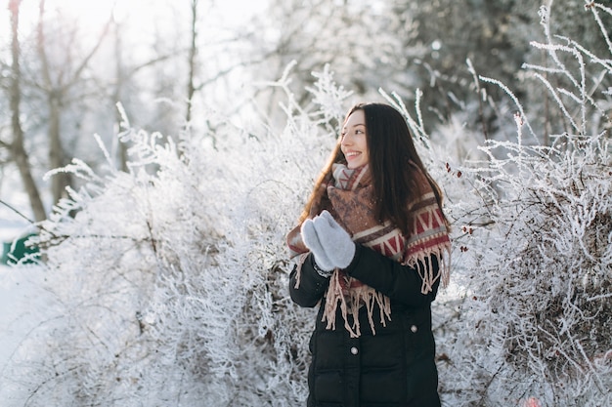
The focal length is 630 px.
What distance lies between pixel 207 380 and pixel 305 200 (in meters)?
1.28

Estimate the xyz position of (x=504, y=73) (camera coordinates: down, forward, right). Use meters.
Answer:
(-3.01, 14.52, 4.61)

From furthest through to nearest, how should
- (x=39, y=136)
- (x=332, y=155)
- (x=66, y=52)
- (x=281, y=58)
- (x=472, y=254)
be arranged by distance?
(x=39, y=136)
(x=281, y=58)
(x=66, y=52)
(x=472, y=254)
(x=332, y=155)

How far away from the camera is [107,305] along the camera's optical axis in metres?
4.26

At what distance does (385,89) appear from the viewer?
1352cm

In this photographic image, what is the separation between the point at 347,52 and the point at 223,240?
30.6 feet

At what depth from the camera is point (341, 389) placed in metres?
2.38

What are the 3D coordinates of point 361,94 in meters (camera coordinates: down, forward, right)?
(-2.51, 14.34, 1.26)

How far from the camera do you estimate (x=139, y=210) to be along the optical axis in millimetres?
4316

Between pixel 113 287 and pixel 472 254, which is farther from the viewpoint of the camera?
pixel 113 287

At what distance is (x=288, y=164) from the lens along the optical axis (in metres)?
3.99

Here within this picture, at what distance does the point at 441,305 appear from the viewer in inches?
154

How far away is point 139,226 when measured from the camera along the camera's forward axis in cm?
439

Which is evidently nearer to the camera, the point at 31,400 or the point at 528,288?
the point at 528,288

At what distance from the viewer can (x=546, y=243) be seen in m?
2.97

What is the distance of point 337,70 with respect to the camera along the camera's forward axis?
505 inches

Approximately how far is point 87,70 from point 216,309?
10.2m

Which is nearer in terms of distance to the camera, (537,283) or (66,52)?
(537,283)

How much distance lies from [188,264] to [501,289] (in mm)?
1962

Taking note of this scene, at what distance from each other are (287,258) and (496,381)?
4.35 feet

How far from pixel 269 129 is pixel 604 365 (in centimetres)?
245

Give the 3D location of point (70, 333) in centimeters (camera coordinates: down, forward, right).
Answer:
(85, 409, -154)

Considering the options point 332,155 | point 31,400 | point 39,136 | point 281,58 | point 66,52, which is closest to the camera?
point 332,155
